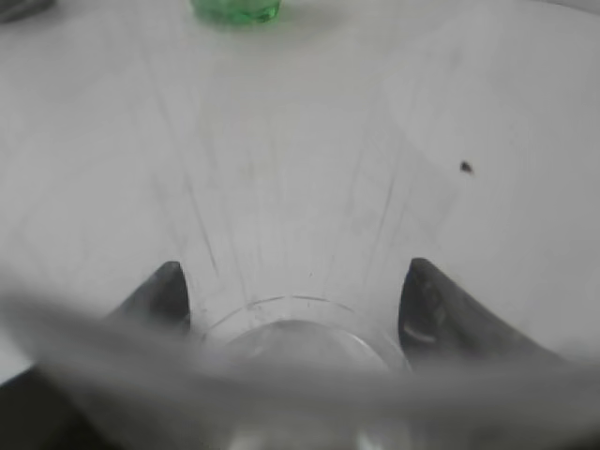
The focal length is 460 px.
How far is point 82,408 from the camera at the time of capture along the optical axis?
6.7 centimetres

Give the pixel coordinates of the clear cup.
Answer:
[302,343]

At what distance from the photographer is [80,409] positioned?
0.065 m

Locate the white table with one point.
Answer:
[526,112]

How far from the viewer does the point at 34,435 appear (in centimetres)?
5.5

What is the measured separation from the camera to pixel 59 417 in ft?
0.199

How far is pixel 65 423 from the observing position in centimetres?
6.0
